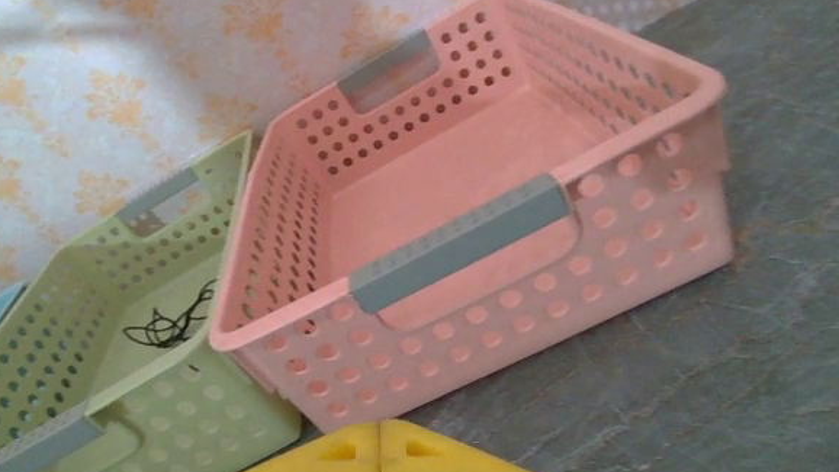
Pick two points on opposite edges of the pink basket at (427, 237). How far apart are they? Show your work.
Physical size: about 20.6 cm
Opposite edges: (216, 312), (719, 75)
Size in pixels = sqrt((719 - 216)^2 + (312 - 75)^2) = 556 px
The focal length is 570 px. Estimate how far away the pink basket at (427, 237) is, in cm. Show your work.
Depth = focal length * physical size / size in pixels = 570 * 20.6 / 556 = 21.1 cm
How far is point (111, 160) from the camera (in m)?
0.50
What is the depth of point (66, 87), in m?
0.47
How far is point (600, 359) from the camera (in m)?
0.23
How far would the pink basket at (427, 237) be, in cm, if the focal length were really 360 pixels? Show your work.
Depth = focal length * physical size / size in pixels = 360 * 20.6 / 556 = 13.3 cm
